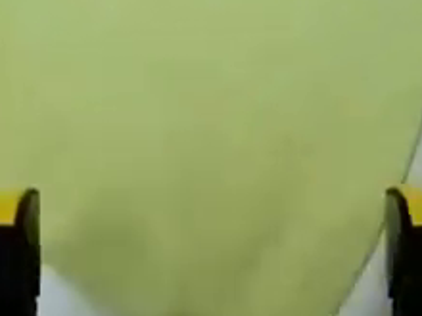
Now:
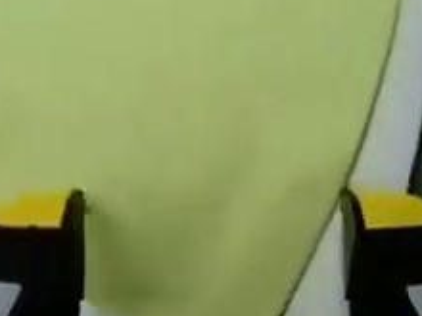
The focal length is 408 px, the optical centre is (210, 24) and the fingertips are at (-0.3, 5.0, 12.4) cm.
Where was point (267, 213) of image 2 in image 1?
[305, 244]
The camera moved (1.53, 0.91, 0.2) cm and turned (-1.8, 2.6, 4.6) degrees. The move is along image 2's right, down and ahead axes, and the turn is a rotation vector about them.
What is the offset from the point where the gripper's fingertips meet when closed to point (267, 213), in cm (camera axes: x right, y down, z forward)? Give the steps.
Same point in image 1: (305, 244)
Lens distortion: too large to triangulate
Estimated depth ≈ 13.0 cm
Right of the camera ≈ 2.0 cm
Down from the camera ≈ 6.6 cm
Offset = (right, down, depth) − fingertips = (2.0, 6.6, 13.0) − (-0.3, 5.0, 12.4) = (2.3, 1.6, 0.6) cm
Is that point where the fingertips would close? maybe
